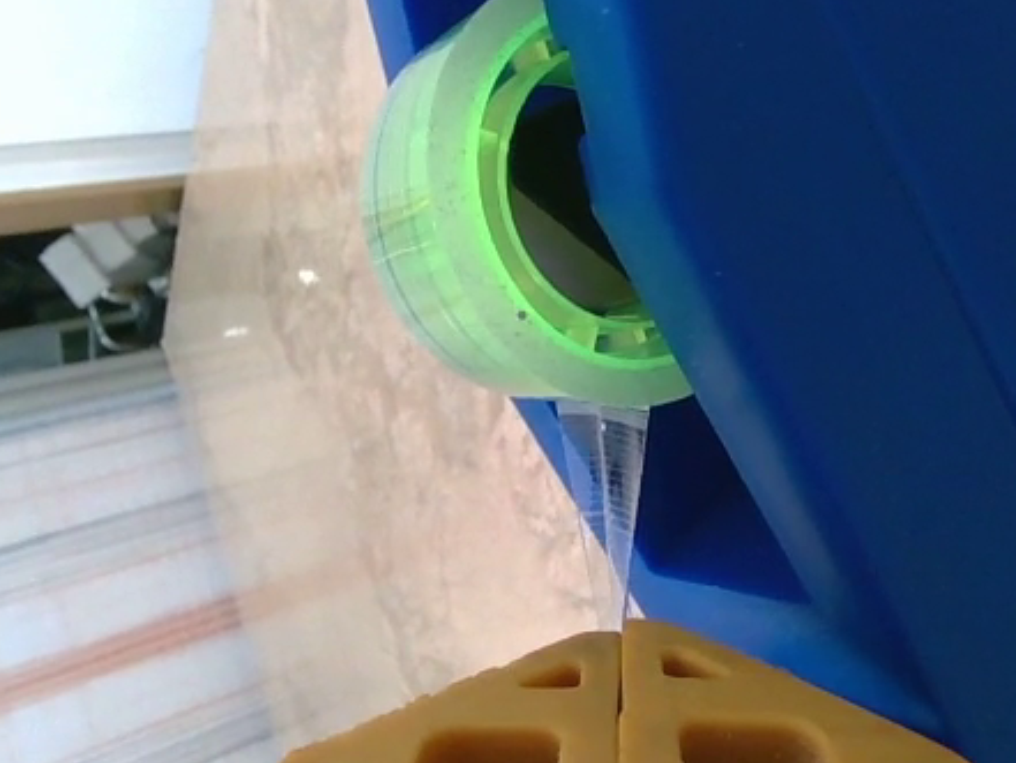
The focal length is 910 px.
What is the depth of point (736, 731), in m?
0.072
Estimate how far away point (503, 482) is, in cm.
28.0
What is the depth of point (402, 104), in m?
0.085
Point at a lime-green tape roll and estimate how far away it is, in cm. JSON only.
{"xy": [455, 263], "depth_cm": 8.0}
